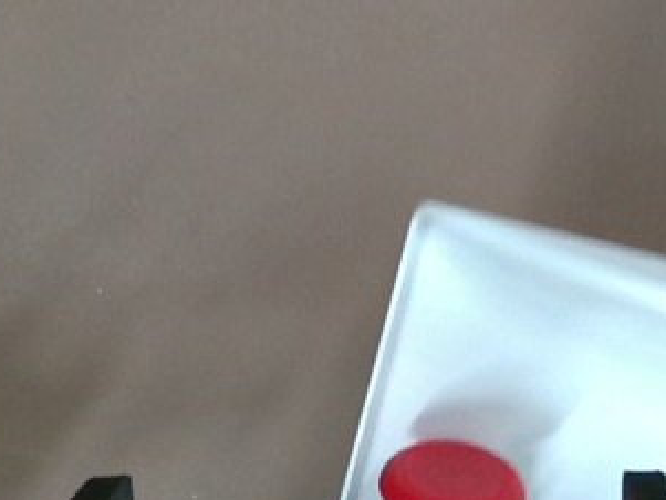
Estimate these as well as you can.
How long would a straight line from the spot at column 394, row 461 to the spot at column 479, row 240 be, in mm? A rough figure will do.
63 millimeters.
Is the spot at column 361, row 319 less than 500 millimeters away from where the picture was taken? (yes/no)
Yes.
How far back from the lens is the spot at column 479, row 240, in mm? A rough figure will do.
218 millimeters.
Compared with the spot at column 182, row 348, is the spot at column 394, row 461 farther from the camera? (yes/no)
No.
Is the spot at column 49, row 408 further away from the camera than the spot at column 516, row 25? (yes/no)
Yes.
